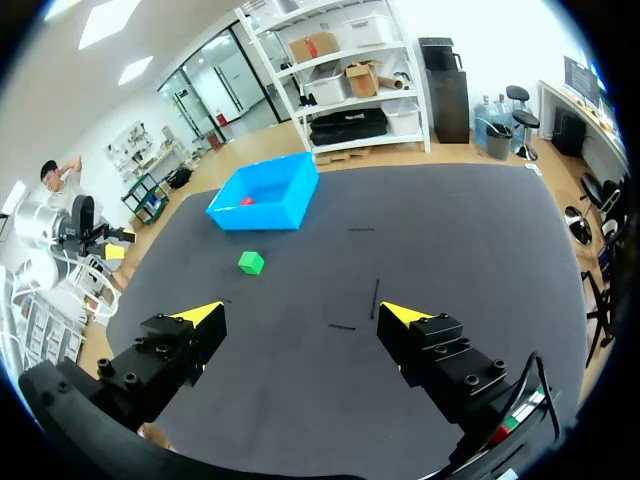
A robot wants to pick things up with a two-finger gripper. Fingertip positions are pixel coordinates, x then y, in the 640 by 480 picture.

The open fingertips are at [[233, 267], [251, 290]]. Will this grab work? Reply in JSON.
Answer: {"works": false, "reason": "slips"}

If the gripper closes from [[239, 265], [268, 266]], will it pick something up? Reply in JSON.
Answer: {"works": true}

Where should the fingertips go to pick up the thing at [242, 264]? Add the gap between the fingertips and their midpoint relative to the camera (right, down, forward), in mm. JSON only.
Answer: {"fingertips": [[241, 282], [258, 249]], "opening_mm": 73, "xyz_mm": [-108, 58, 377]}

